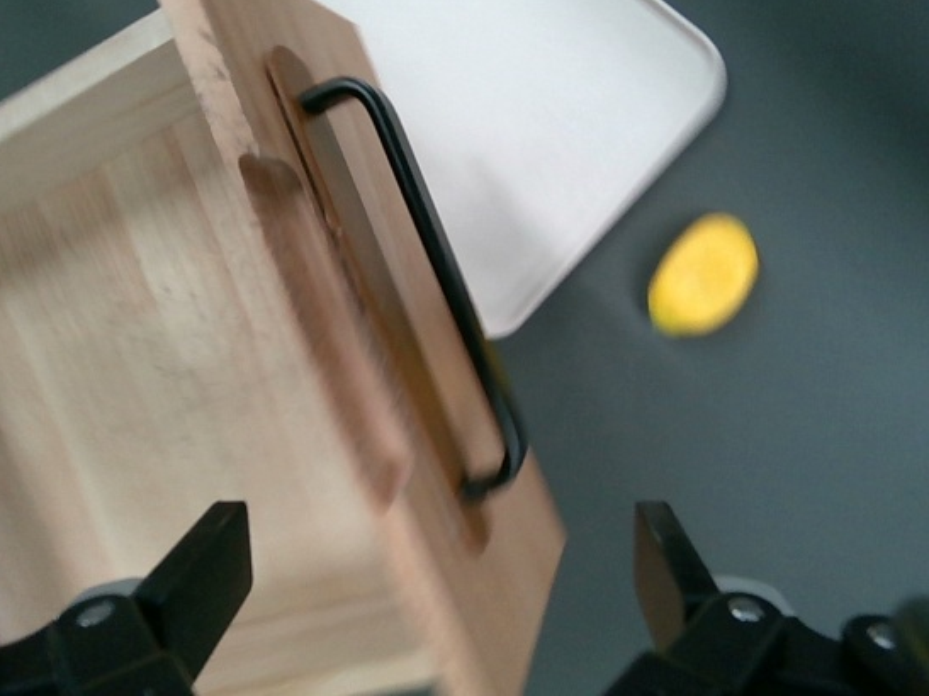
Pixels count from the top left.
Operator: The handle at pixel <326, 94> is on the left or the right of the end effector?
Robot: Left.
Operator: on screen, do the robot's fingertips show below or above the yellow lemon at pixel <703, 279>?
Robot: Below.
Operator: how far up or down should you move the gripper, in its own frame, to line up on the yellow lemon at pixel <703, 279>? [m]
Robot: 0.025 metres up.
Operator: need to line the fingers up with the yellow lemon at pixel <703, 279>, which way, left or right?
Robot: Right.
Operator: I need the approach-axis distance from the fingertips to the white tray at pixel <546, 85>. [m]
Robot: 0.341 metres.
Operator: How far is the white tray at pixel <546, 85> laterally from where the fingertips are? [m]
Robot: 0.058 metres right.
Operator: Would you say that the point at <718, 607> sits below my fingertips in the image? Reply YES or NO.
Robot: YES.
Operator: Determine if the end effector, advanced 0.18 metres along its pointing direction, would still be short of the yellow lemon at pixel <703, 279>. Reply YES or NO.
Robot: YES.
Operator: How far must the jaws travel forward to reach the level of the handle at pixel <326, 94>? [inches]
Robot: 2.5 inches.
